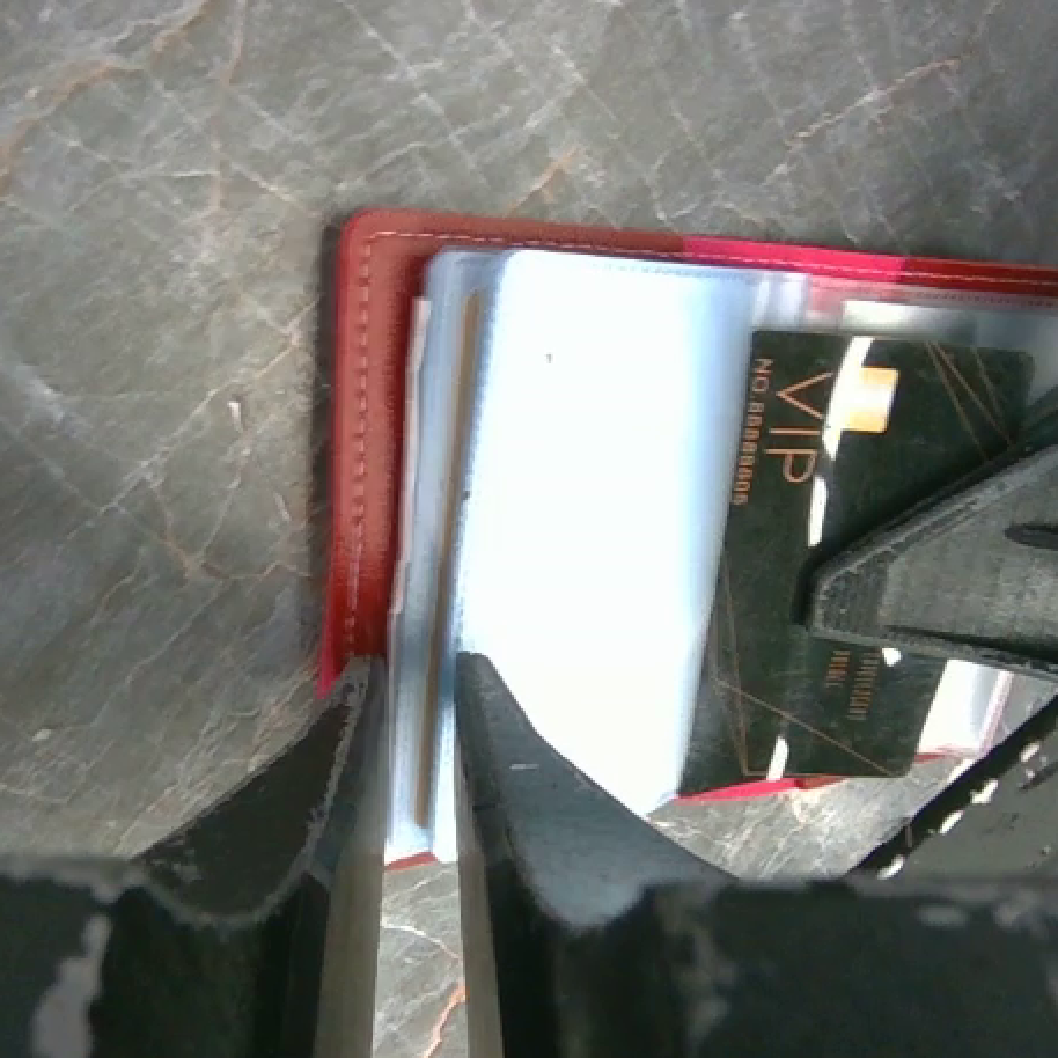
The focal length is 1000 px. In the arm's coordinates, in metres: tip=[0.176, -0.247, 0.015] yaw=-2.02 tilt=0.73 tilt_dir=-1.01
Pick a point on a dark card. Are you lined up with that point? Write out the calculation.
Dark card: at (880, 413)
Spot straight below the gripper: (390, 656)
Offset right in the picture ≈ 0.086 m
Offset up in the picture ≈ 0.034 m
Picture right, in the arm's axes = (cos(yaw), sin(yaw)) = (cos(-2.02), sin(-2.02)) = (-0.434, -0.901)
Picture up, in the arm's axes = (-sin(yaw), cos(yaw)) = (0.901, -0.434)
Move = offset right × picture right + offset up × picture up = 0.086 × (-0.434, -0.901) + 0.034 × (0.901, -0.434) = (-0.007, -0.092) m
Goal = tip + move = (0.176, -0.247) + (-0.007, -0.092) = (0.169, -0.339) m
Distance to move = √((-0.007)² + (-0.092)²) = 0.092 m
Lined up (within 0.02 m)? 0.092 ≥ 0.02, so no
